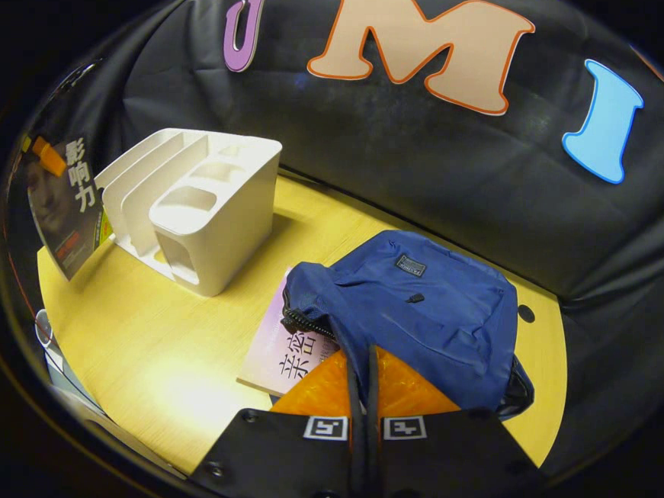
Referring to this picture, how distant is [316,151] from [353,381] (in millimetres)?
489

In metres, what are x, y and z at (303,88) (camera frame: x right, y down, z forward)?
(-0.067, -0.344, 0.371)

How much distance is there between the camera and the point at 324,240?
17.29 inches

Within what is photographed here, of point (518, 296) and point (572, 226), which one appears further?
point (518, 296)

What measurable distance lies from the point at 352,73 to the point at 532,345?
0.647 meters

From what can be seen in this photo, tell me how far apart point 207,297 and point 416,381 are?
0.285 m

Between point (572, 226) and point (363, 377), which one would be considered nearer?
point (363, 377)

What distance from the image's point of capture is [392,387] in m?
0.092

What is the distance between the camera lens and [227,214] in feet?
0.884

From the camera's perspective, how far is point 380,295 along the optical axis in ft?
1.034

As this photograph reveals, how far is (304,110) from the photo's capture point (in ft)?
1.352

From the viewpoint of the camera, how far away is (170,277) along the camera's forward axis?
29.2cm

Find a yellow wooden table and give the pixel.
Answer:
(128, 361)

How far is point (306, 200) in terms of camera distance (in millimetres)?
528

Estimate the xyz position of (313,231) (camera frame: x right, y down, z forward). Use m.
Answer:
(-0.035, -0.037, 0.454)

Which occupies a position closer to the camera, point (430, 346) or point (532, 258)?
point (430, 346)

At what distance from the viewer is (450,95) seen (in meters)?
0.267

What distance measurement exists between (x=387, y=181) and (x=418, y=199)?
2.86 inches
